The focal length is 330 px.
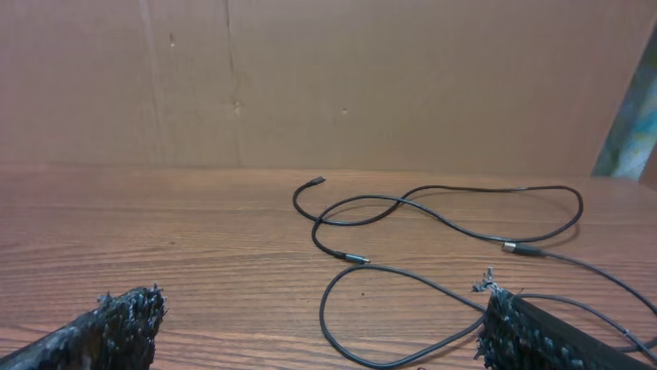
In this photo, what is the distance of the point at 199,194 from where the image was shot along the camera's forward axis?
1.782ft

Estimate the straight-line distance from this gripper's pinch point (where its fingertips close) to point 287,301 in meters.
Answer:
0.259

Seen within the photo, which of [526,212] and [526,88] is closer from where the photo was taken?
[526,212]

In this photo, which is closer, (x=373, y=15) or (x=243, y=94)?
(x=373, y=15)

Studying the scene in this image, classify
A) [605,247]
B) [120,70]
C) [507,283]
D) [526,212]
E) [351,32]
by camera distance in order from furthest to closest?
[120,70] → [351,32] → [526,212] → [605,247] → [507,283]

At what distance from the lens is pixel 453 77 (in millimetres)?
562

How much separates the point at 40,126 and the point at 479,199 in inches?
31.71

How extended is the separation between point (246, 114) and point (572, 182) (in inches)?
23.59

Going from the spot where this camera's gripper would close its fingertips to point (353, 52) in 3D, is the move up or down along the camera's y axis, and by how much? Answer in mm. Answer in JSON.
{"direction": "up", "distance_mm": 252}

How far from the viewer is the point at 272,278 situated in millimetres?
367

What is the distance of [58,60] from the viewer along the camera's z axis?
0.574 meters

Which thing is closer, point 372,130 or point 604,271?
point 604,271

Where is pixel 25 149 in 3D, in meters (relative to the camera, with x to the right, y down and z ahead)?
(-0.588, -0.066, 0.646)

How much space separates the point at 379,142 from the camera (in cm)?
61.5

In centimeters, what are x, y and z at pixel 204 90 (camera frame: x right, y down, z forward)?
(-21.4, -16.3, 58.8)

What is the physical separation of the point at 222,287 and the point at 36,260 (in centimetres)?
23.6

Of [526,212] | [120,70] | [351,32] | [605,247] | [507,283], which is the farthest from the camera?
[120,70]

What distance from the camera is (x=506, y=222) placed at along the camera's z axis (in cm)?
47.4

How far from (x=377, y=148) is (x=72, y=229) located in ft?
1.604

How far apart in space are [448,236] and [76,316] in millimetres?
425

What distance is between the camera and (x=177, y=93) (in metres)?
0.591

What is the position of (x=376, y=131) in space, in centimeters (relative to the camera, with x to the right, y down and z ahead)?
(9.2, -9.5, 60.7)

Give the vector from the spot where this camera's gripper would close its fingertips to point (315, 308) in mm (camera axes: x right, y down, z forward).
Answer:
(-10, 89, 234)

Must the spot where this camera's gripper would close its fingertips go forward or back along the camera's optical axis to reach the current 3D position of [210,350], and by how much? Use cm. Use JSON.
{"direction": "forward", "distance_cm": 19.0}

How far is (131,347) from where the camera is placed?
3.23 inches

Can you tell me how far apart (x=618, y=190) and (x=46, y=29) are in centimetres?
100.7

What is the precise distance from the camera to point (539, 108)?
577mm
